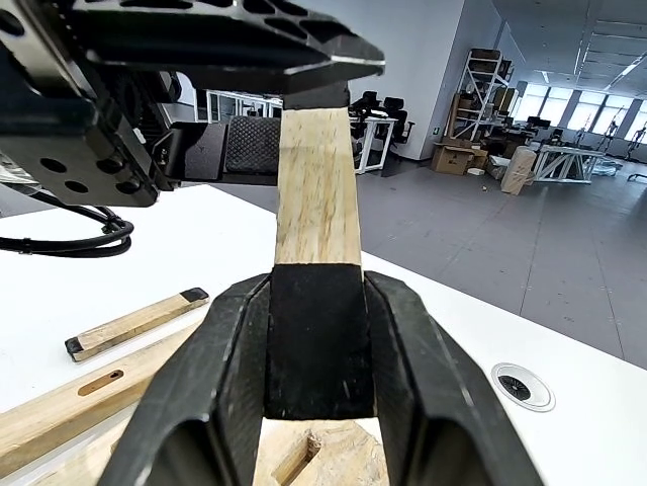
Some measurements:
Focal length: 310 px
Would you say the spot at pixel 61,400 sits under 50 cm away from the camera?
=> Yes
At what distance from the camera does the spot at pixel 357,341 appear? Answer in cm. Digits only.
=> 8.4
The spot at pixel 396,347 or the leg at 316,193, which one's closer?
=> spot at pixel 396,347
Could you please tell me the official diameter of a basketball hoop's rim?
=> A regulation basketball rim has an inside diameter of 18 inches, or about 45.7 centimetres.
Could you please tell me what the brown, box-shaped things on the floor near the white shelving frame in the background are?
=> They are cardboard boxes.
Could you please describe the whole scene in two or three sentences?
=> Black robotic grippers are holding a wooden piece with black ends above a white table, where more wooden parts are lying. Behind the table is a large office-like room with a grey floor, desks, chairs and cardboard boxes. Bright windows line the far side of the room.
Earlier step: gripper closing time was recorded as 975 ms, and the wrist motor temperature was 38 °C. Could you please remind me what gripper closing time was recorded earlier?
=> The recorded gripper closing time was 975 ms.
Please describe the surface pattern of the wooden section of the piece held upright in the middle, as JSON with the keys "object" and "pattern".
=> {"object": "wooden piece held upright", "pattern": "wood grain"}
